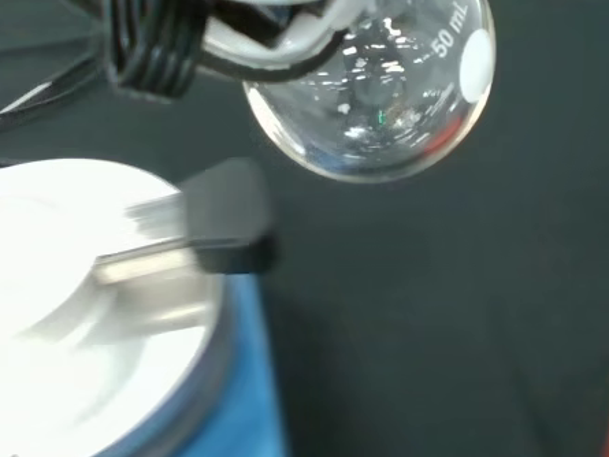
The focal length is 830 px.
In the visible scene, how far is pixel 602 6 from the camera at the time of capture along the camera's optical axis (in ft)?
1.73

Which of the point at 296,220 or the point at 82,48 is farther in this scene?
the point at 82,48

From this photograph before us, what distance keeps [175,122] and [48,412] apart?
0.25m

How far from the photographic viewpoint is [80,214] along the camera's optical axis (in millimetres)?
301

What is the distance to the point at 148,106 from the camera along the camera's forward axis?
1.655 ft

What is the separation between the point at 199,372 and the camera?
287mm

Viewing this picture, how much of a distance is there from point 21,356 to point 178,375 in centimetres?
5.0

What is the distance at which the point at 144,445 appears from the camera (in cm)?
27.8

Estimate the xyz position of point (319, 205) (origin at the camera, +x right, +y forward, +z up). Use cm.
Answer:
(0.8, 44.1, 1.2)

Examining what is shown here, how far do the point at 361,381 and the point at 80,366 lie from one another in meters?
0.13

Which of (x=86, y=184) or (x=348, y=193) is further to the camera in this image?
(x=348, y=193)

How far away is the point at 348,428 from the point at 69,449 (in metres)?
0.13

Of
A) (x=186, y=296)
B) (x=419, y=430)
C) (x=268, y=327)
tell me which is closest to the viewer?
(x=186, y=296)

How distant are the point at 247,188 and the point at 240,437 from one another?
8.8 cm

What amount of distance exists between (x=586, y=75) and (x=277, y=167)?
0.620 ft

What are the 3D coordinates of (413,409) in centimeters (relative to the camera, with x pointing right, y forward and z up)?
(4.7, 35.8, -7.9)

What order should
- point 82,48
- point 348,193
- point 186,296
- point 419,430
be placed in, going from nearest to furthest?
point 186,296 < point 419,430 < point 348,193 < point 82,48

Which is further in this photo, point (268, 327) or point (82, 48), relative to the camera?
point (82, 48)

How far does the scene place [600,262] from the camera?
400 mm

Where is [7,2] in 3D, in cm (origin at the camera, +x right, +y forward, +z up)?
(-20.0, 58.7, 15.3)

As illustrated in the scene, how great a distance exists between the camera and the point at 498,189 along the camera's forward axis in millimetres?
437

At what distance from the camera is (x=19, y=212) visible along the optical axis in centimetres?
30.0

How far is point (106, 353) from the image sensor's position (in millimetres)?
287
